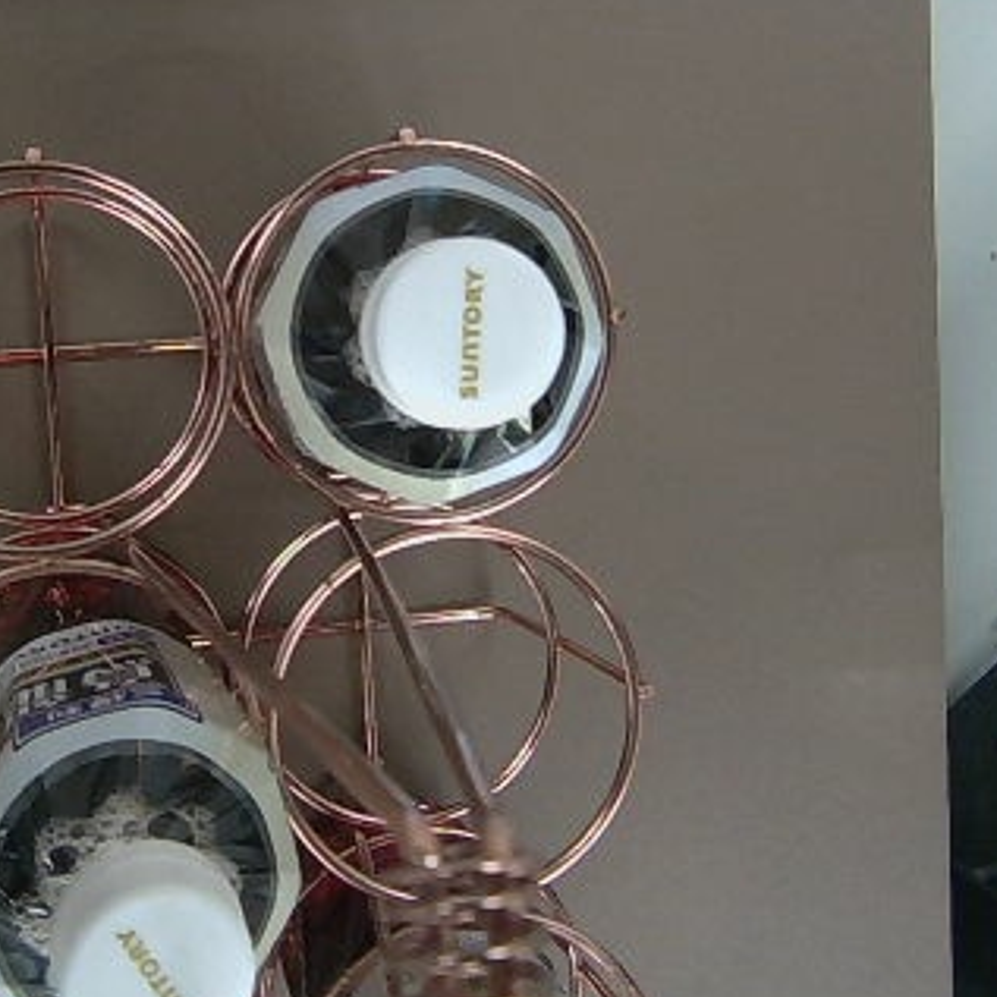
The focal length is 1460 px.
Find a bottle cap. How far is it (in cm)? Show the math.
Position in the image: (463, 322)
Edge pixels: (360, 333), (564, 333)
Apparent size = 564 − 360 = 204 px
Real size ≈ 3.1 cm
Distance = focal length × real size ÷ apparent size = 1460 × 3.1 ÷ 204 = 22.2 cm
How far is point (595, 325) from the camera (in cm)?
26.7
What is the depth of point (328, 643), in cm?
44.1
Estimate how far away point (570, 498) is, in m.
0.451
